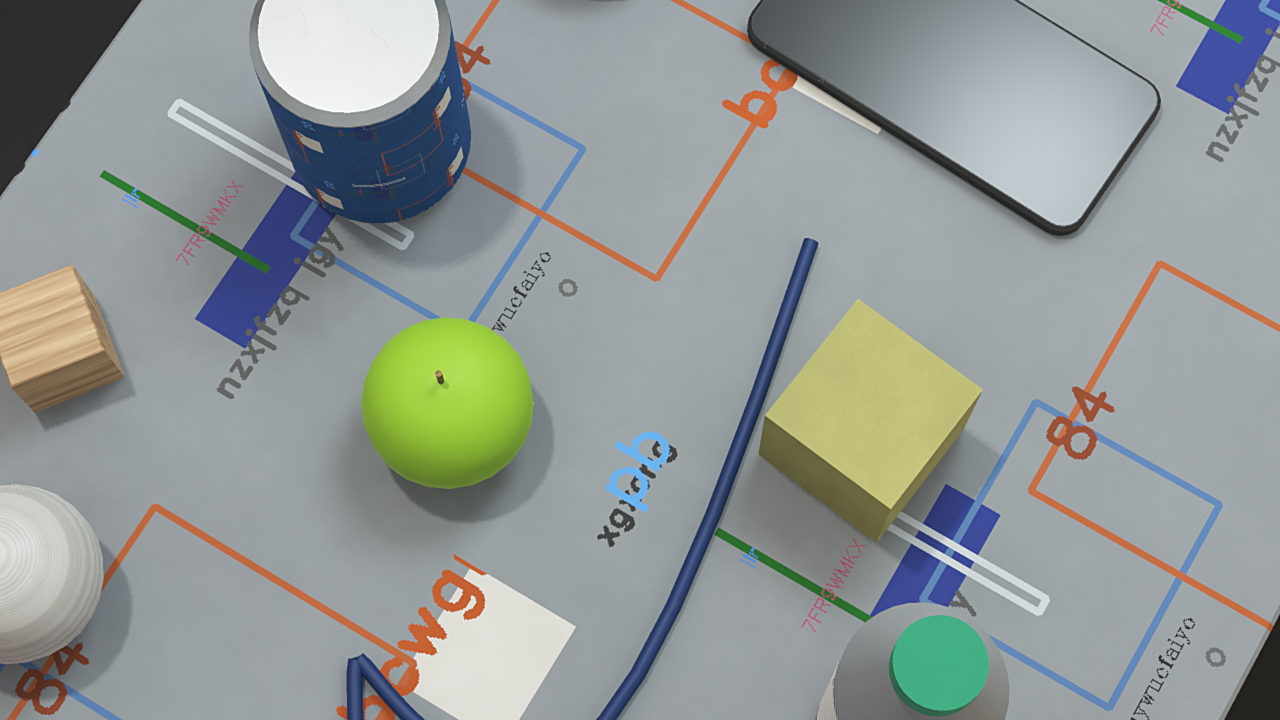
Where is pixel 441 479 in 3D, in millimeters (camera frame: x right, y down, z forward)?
(-75, 45, 889)

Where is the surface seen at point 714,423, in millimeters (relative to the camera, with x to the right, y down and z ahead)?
(29, 25, 933)

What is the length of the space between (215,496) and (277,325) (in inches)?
2.88

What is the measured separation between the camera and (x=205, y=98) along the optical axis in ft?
3.196

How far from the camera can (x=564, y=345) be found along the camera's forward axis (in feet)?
3.093

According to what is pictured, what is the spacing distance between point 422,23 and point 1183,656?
374 mm

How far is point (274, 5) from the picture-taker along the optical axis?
0.866 m

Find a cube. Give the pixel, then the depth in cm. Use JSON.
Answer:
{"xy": [867, 420], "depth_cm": 87.3}

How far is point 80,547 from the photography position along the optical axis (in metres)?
0.870

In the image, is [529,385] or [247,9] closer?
[529,385]

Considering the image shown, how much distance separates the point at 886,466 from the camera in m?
0.868

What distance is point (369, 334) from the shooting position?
0.944 metres

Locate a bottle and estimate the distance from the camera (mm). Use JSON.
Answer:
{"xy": [918, 669], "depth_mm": 737}

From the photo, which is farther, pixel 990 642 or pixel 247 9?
pixel 247 9

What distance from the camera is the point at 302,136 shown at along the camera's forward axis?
2.883 feet

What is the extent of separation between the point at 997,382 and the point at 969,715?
209 mm

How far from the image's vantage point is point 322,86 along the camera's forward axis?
856mm

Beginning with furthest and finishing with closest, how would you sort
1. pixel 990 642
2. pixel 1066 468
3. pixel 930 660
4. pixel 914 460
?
pixel 1066 468 > pixel 914 460 > pixel 990 642 > pixel 930 660

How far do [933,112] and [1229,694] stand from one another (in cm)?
25.8
